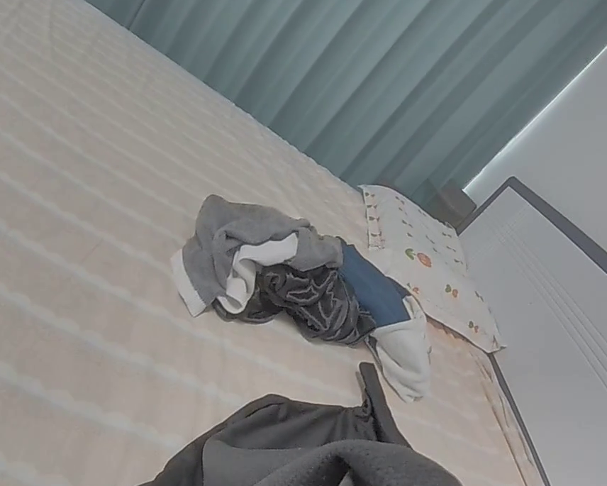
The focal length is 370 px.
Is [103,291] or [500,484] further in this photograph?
[500,484]

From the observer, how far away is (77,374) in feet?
1.081

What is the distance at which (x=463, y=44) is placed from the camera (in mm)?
1415

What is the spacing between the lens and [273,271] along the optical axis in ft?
1.716

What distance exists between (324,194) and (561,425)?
0.913 meters

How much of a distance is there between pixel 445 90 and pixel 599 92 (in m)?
0.673

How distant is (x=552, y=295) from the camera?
0.835m

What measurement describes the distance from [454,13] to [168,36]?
1245 mm

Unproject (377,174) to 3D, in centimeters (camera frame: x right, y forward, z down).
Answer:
(35.0, 175.5, -33.4)

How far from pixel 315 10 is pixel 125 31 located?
744 millimetres

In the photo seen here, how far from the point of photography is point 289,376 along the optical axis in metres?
0.493

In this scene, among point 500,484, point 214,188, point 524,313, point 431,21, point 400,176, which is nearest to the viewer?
point 500,484

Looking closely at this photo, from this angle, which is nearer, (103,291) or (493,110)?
(103,291)

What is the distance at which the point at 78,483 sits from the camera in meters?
0.254

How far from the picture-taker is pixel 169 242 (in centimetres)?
56.0

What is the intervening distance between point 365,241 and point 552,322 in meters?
0.565

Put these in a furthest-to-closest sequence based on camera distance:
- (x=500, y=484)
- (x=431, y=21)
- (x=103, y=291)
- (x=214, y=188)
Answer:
(x=431, y=21) → (x=214, y=188) → (x=500, y=484) → (x=103, y=291)

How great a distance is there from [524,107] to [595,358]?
1328mm

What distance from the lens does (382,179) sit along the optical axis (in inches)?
69.64

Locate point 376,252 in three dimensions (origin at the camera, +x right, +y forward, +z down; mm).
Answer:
(191, 966, 23)

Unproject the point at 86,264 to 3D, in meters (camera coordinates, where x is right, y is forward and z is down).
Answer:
(-0.269, 0.435, 0.021)

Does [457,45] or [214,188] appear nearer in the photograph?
[214,188]

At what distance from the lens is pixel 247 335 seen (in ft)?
1.675
